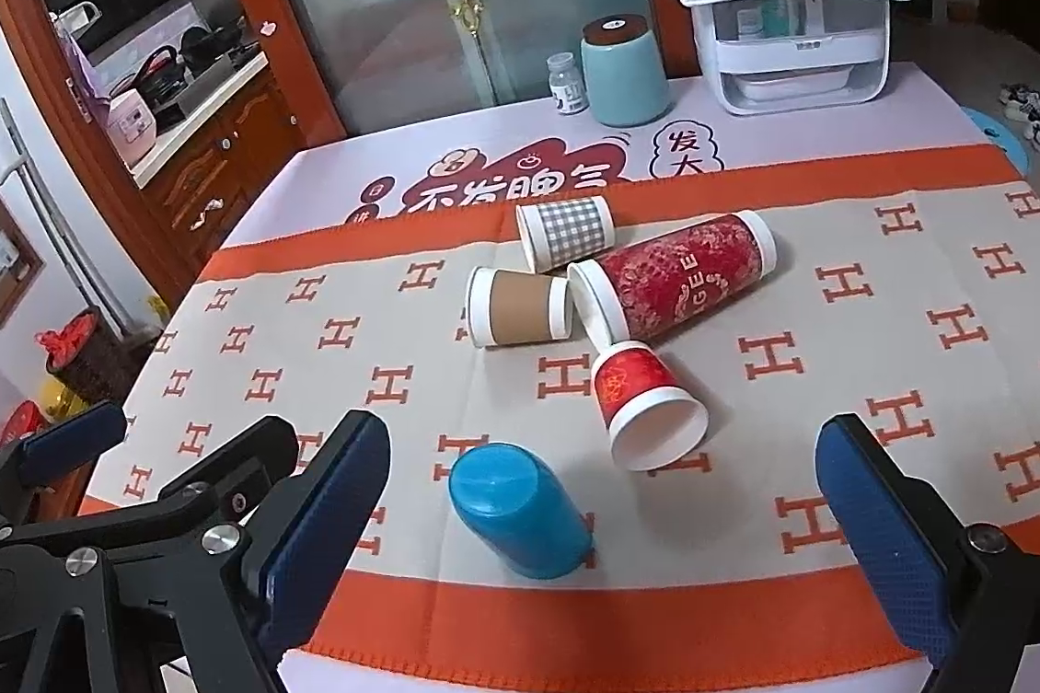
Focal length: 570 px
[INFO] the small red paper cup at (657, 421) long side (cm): 10.0
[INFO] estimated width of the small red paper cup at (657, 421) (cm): 6.4
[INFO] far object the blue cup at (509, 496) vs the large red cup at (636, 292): large red cup
